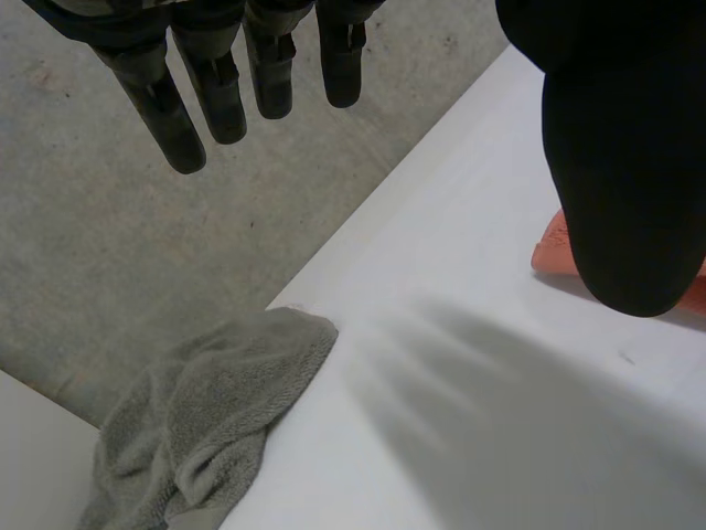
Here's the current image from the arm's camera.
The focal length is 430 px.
A straight line from pixel (115,215) to the grey cloth at (210,420) would be 0.367 m long.
Depth comparison of pixel (146,341) and the grey cloth at (210,420): the farther is pixel (146,341).
Depth comparison of pixel (287,480) and pixel (115,215): the farther is pixel (115,215).
From the viewpoint of this photo, pixel (117,117) is 0.559 m away.
